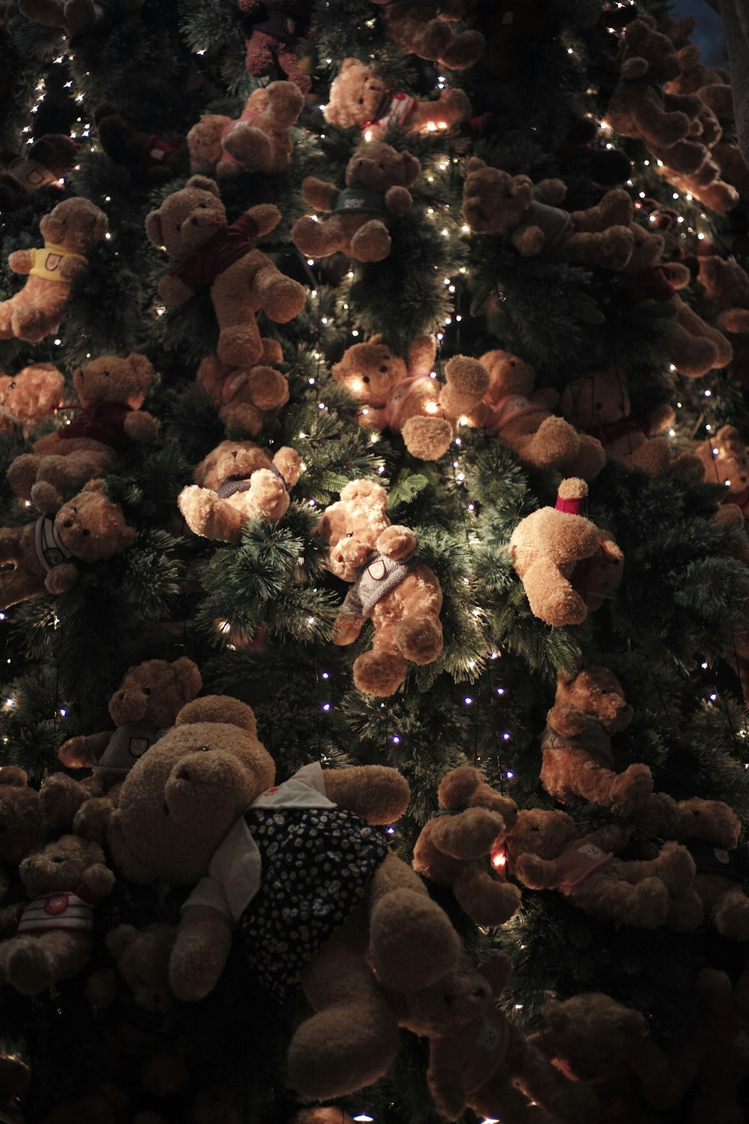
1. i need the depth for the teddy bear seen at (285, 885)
It's roughly 184 cm from the lens.
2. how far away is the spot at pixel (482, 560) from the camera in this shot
238 cm.
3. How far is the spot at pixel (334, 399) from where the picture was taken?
Roughly 261 cm from the viewpoint.
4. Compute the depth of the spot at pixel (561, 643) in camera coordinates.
230 cm from the camera.
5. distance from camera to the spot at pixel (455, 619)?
Somewhere near 232 cm.
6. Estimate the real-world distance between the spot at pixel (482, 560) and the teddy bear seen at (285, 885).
It comes to 83 cm.
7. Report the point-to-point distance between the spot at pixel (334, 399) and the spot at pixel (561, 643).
Around 76 cm.
